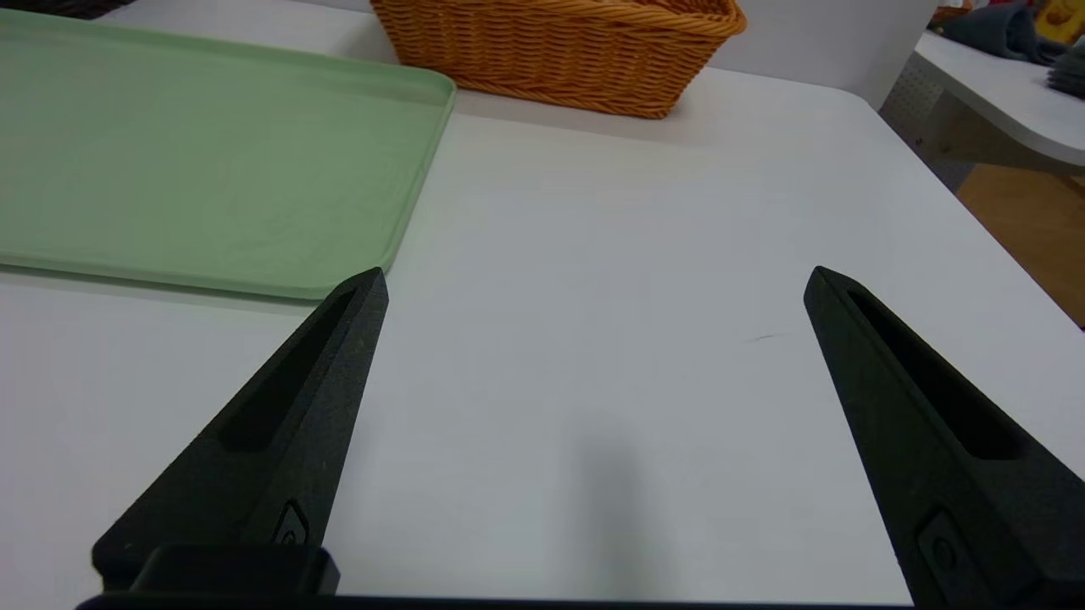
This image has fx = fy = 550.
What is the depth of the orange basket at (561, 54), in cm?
42.8
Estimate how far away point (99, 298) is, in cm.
23.9
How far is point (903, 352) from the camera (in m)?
0.093
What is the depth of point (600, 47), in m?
0.403
